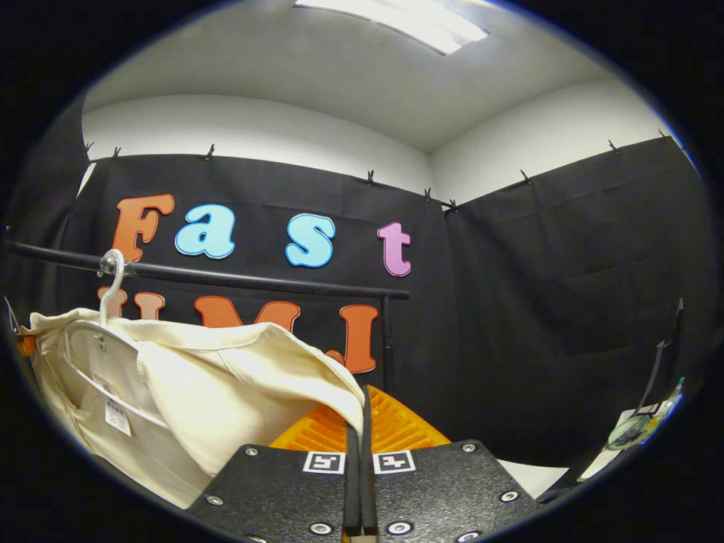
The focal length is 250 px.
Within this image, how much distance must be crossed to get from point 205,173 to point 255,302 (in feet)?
2.290

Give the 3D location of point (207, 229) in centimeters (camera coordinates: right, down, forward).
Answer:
(-57.3, -18.0, 75.1)

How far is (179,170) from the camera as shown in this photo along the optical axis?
75.4 centimetres

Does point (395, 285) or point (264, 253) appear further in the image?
point (395, 285)

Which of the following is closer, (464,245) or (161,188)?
(161,188)

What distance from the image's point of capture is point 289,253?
2.851 ft

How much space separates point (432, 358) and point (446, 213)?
1.034 metres

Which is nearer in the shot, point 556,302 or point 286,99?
point 556,302

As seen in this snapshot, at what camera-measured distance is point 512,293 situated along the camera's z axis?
993 mm

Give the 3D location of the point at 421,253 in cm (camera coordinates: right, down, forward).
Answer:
(30.1, -10.7, 119.6)

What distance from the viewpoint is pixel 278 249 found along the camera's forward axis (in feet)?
2.808

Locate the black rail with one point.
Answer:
(210,275)

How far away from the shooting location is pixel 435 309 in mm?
1112

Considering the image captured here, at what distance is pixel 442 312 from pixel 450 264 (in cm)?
32.9

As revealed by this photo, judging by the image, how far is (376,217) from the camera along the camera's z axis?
1142 mm

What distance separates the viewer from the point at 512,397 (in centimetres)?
79.1

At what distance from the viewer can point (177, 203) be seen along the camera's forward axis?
72.0cm

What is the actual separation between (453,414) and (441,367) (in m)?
0.318
